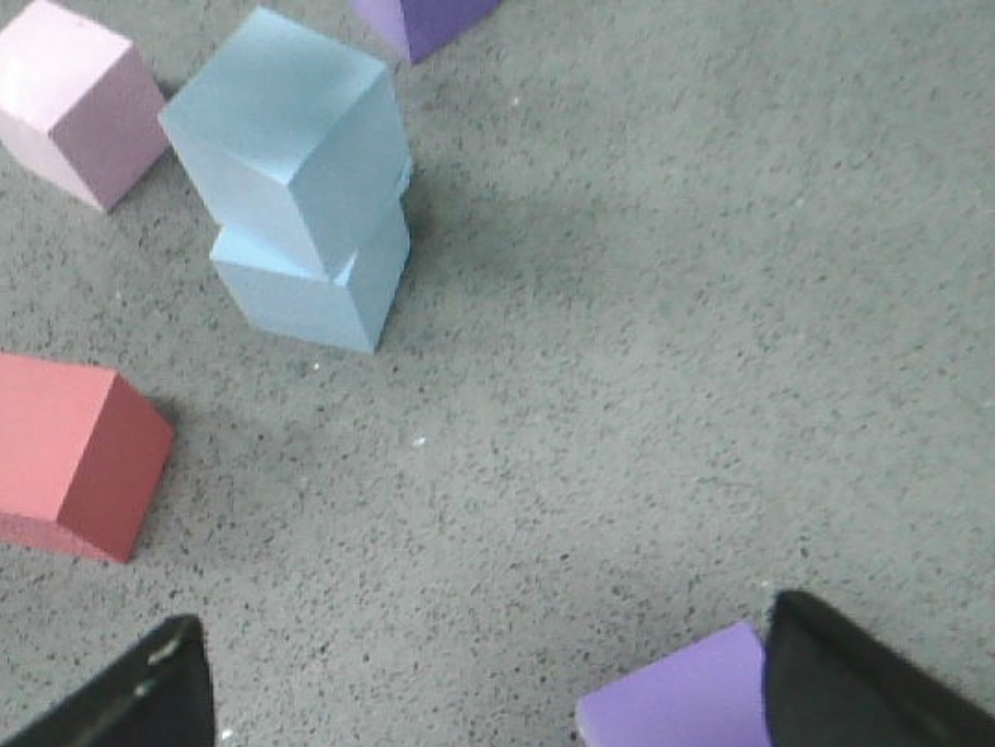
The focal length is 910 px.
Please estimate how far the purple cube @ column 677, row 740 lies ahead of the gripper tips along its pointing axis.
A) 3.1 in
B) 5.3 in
B) 5.3 in
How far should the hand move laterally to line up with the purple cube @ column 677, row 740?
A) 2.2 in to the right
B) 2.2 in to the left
A) 2.2 in to the right
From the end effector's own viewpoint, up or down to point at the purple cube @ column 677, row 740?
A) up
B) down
B) down
